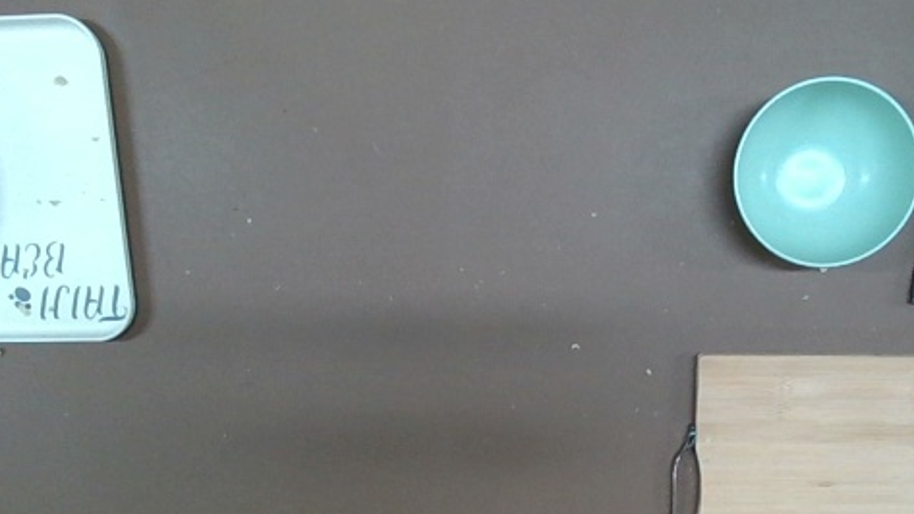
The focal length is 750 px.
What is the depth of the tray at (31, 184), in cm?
62.1
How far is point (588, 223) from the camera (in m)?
0.601
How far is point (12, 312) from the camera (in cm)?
64.6
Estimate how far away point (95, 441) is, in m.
0.665
